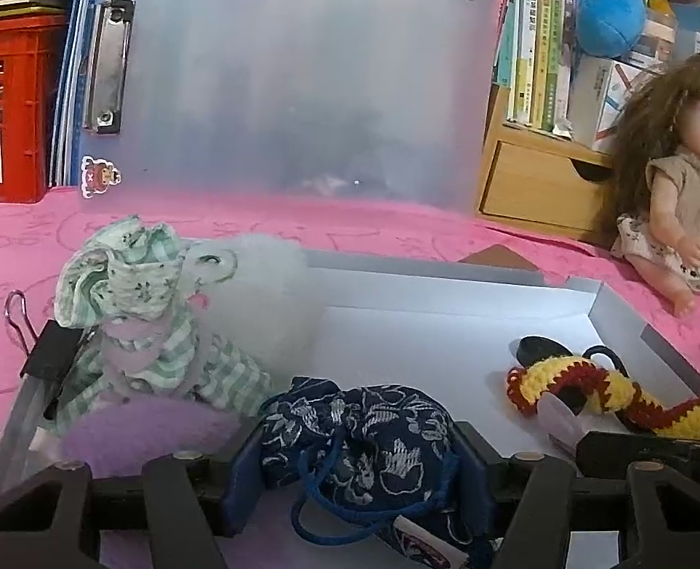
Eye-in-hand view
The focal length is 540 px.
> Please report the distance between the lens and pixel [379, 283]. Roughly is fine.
30 cm
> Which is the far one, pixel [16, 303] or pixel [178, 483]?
pixel [16, 303]
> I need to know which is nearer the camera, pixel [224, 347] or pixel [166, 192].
pixel [224, 347]
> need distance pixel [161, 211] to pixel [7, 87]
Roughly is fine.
16 cm
